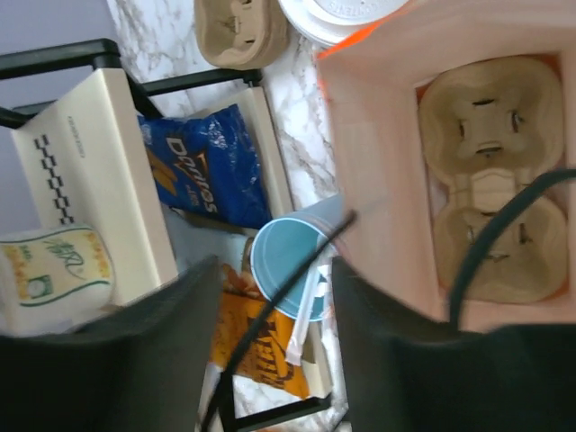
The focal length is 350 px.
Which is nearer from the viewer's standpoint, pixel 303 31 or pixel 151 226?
pixel 303 31

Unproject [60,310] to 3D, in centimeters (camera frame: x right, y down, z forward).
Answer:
(-23.0, 9.1, 34.9)

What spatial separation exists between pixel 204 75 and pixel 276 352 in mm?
390

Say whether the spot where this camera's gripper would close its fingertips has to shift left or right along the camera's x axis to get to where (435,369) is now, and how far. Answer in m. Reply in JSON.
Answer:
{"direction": "right", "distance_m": 0.026}

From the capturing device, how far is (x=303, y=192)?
1.619 feet

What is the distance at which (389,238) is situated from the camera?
277 millimetres

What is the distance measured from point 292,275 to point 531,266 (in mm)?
229

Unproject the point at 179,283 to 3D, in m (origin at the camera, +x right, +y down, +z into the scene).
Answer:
(-0.035, 0.020, 0.111)

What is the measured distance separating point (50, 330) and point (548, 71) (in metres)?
0.509

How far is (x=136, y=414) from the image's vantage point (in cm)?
6.8

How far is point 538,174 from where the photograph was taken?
0.954 ft

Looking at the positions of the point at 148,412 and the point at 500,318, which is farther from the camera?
the point at 500,318

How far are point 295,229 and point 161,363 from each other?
1.051ft

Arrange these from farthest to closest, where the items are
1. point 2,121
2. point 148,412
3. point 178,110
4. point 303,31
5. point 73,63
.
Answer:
1. point 178,110
2. point 2,121
3. point 73,63
4. point 303,31
5. point 148,412

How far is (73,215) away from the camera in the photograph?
41.3 cm

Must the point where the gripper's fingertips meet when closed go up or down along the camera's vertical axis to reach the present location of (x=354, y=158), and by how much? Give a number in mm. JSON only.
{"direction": "up", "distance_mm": 59}

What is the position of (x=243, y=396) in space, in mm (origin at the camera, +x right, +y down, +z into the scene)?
(-93, 348, 692)

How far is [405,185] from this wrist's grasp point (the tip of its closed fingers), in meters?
0.195

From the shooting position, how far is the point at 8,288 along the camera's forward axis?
0.312 metres

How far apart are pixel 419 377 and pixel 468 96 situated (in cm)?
31.2

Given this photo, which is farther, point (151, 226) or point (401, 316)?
point (151, 226)

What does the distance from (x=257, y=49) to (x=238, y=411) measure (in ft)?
2.199

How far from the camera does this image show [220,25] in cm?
43.0

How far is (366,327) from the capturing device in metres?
0.077

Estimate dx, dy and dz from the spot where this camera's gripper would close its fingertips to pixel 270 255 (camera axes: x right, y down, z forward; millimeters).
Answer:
(-15, 19, 229)

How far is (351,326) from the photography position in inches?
3.61

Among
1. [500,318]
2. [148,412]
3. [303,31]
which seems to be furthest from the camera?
[500,318]
